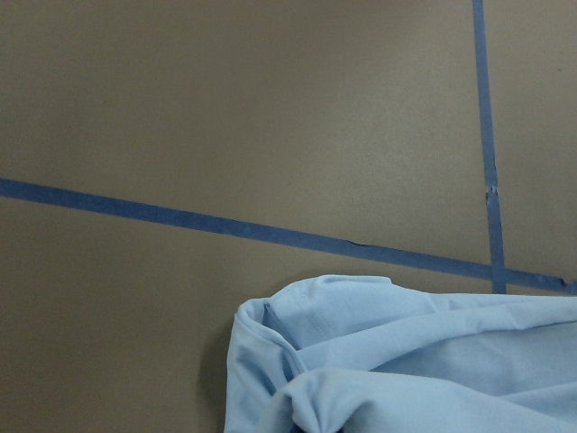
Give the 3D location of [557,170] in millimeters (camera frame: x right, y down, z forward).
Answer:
(201, -37, 312)

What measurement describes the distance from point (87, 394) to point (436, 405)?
0.563 feet

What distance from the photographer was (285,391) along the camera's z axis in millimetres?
193

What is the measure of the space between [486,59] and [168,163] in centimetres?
26.2

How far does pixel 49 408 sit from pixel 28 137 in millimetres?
150

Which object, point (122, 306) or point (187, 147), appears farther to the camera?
point (187, 147)

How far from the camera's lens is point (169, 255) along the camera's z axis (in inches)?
9.29

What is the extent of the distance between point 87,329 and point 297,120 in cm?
17.8

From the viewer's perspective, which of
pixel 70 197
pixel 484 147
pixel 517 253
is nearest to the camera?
pixel 70 197

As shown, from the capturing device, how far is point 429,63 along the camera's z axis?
322mm

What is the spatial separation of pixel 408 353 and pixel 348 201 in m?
0.097

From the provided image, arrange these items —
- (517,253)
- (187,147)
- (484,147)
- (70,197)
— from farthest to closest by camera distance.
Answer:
(484,147)
(517,253)
(187,147)
(70,197)

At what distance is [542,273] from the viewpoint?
0.280m

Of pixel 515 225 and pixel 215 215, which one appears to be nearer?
pixel 215 215

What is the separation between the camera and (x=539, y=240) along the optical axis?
0.289 meters

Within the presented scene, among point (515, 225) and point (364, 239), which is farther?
point (515, 225)

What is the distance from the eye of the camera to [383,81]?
1.010ft

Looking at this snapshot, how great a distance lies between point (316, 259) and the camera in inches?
9.89

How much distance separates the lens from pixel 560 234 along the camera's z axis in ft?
0.963

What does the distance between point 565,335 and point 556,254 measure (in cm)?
5.9

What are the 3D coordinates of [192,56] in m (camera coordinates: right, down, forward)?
(-0.065, -0.110, 0.284)

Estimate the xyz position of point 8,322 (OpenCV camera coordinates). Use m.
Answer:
(-0.140, 0.052, 0.209)

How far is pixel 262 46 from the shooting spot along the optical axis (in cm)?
29.8
